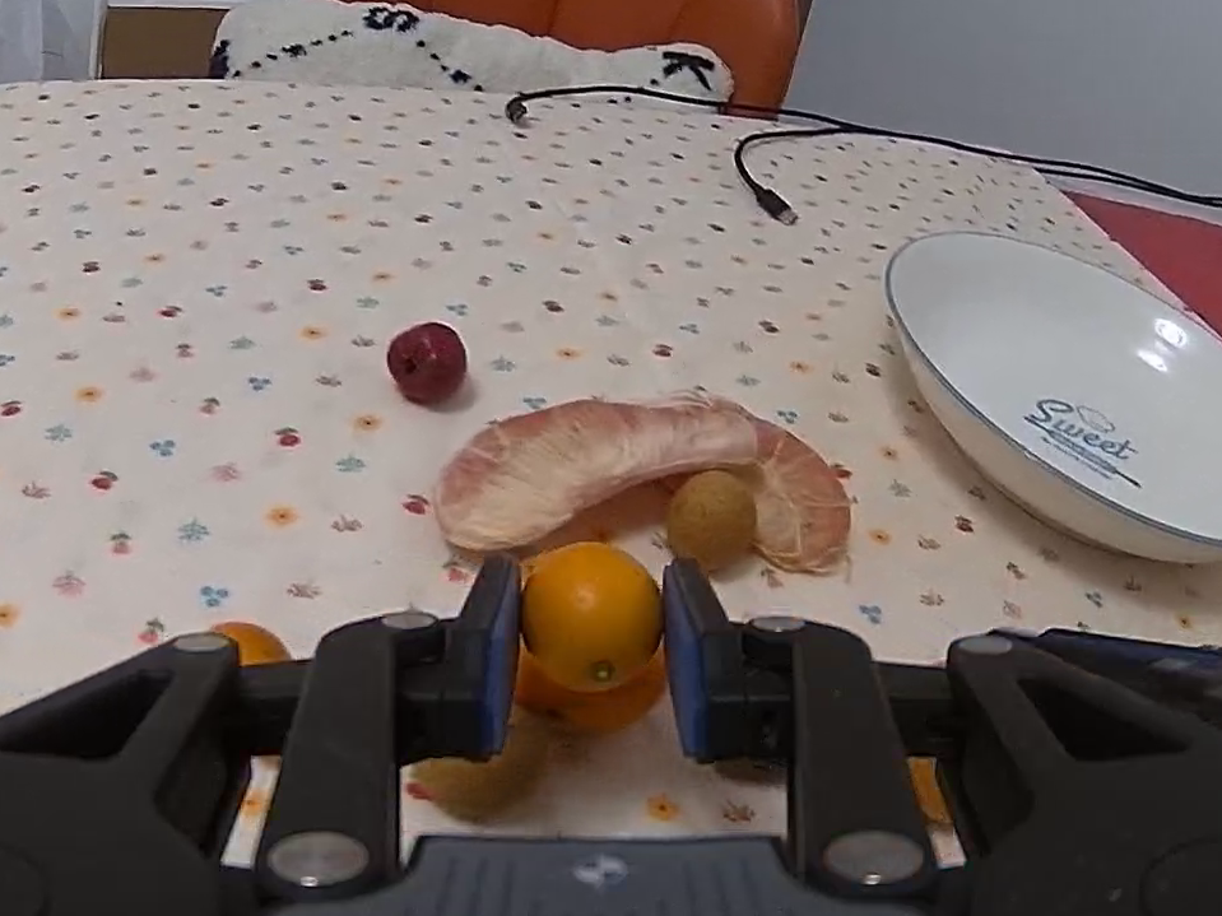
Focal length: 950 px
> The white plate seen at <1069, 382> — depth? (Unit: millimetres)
376 millimetres
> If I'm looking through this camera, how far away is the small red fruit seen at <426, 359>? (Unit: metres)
0.280 metres
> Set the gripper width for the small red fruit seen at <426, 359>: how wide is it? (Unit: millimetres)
24 millimetres
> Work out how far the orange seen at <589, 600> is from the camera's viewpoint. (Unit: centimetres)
14.6 centimetres
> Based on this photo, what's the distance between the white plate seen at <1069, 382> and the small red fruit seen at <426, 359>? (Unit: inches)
10.7 inches
